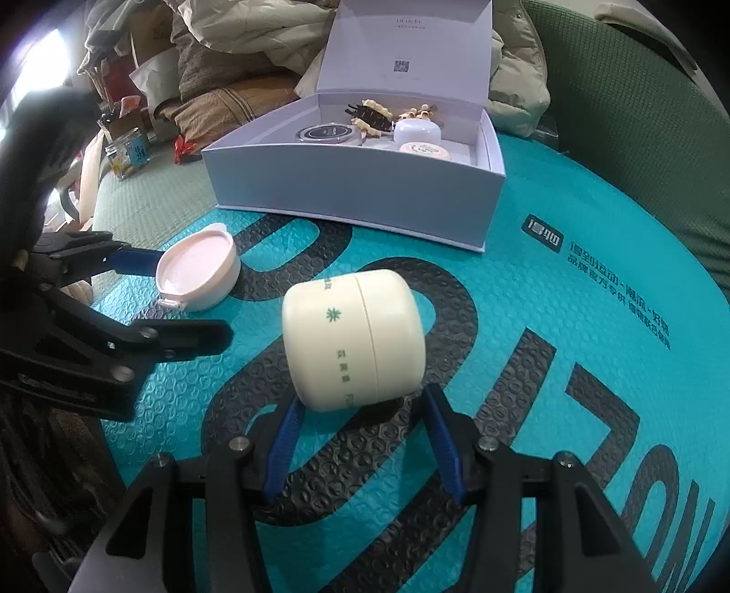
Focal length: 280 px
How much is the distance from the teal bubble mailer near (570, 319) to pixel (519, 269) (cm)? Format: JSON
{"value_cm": 5}
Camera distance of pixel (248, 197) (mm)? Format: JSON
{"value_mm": 191}
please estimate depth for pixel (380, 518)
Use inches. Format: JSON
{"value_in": 4}
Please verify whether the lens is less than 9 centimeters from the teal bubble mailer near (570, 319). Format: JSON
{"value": false}
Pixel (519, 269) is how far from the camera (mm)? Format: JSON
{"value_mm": 167}
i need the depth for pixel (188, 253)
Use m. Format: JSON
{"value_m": 0.15}
